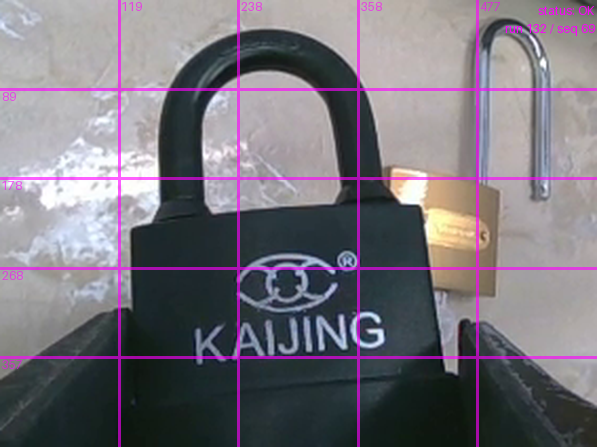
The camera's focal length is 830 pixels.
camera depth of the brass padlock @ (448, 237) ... 321 millimeters.
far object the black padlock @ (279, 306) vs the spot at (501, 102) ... The spot at (501, 102).
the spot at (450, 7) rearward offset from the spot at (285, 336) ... 218 millimeters.
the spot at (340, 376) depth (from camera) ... 134 millimeters.
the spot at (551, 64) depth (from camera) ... 381 millimeters.
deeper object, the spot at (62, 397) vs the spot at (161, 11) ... The spot at (161, 11).
